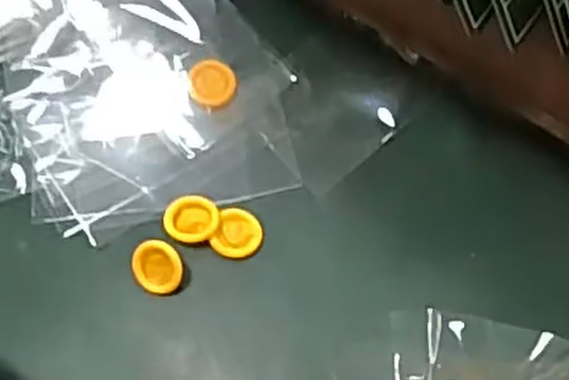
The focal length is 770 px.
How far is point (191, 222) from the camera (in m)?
0.30
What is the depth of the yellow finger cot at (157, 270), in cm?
29.3
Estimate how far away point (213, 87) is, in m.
0.32
